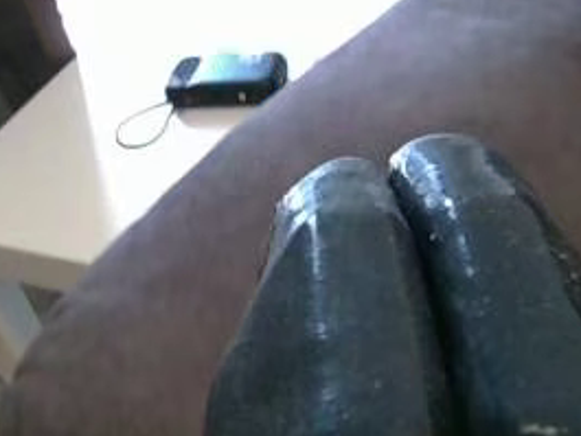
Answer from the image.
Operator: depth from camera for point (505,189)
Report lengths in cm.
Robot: 7.9 centimeters
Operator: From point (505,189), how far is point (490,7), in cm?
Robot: 47.7 centimeters
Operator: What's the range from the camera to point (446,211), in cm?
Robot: 7.6 centimeters
